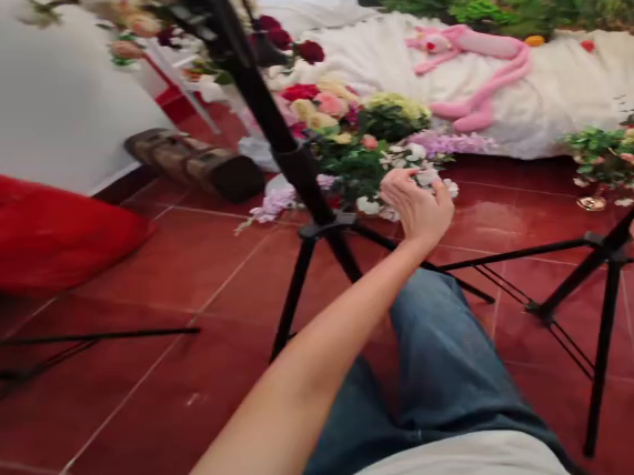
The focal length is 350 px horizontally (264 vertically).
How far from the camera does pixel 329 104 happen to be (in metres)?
1.32

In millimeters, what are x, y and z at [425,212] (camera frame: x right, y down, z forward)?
(127, -38, 450)

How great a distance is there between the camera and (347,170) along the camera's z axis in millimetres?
1262

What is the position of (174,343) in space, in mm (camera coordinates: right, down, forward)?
(-369, 396, 1459)

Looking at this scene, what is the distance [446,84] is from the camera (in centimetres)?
136.1

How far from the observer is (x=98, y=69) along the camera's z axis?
148.7 centimetres

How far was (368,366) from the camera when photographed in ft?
2.77

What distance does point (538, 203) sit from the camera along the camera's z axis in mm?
1505

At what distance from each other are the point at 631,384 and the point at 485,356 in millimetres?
837

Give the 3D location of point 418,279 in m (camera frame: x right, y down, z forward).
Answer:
(0.171, 0.105, 0.659)

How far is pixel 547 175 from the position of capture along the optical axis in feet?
5.15

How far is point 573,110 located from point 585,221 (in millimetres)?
656

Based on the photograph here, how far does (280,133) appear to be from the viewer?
1.536ft

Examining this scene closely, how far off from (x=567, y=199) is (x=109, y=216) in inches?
69.80

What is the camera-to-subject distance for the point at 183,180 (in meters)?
1.85

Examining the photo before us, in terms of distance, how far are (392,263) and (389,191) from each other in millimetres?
124
